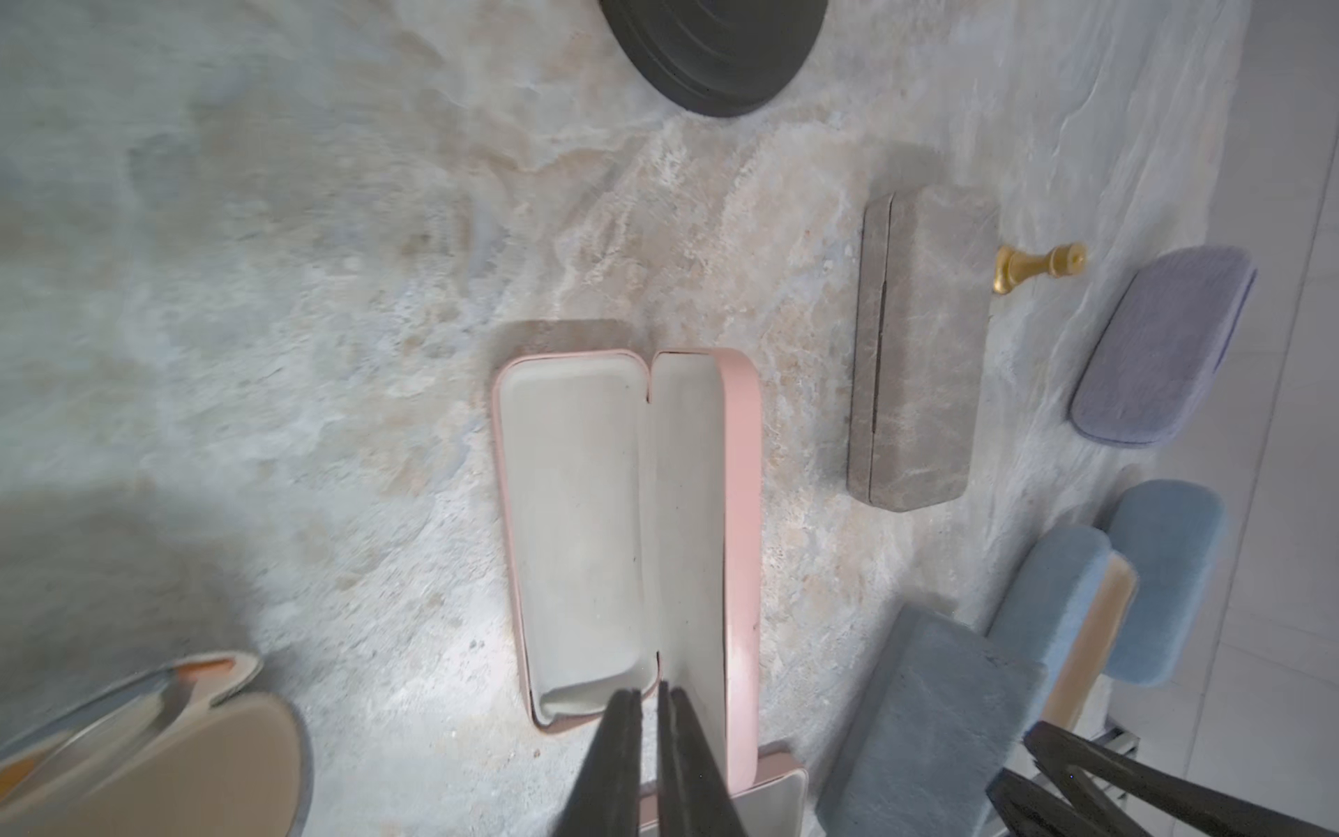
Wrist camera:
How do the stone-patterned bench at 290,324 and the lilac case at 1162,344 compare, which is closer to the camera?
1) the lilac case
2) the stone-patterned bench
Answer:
2
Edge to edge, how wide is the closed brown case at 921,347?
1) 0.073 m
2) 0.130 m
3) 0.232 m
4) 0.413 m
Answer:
1
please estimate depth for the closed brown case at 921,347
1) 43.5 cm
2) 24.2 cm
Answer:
2
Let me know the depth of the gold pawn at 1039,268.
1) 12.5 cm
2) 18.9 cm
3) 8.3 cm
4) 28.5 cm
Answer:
4
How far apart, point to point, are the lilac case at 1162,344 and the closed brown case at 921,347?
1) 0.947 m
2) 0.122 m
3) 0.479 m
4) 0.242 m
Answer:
4
